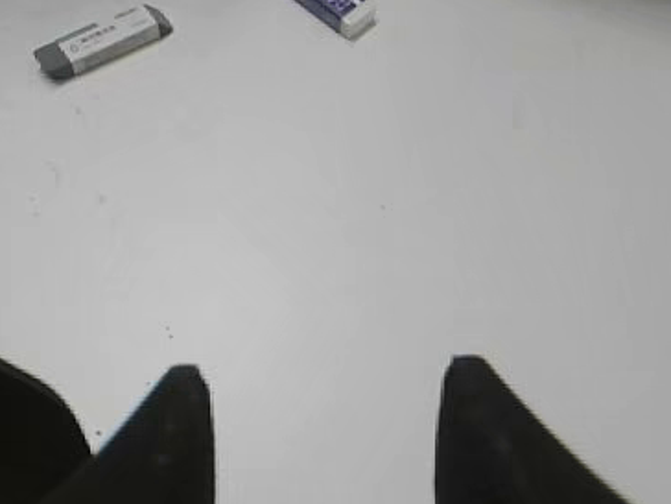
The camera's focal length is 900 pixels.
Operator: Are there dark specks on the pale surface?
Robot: Yes, a few
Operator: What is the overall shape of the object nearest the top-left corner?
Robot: A long, flat bar
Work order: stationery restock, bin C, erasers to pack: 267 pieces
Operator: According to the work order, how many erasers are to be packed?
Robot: 267 pieces
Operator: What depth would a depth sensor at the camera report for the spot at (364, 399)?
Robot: 346 mm
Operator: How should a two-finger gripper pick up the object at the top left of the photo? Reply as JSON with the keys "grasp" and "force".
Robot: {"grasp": "close the fingers across its narrow width, near the middle", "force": "gentle"}
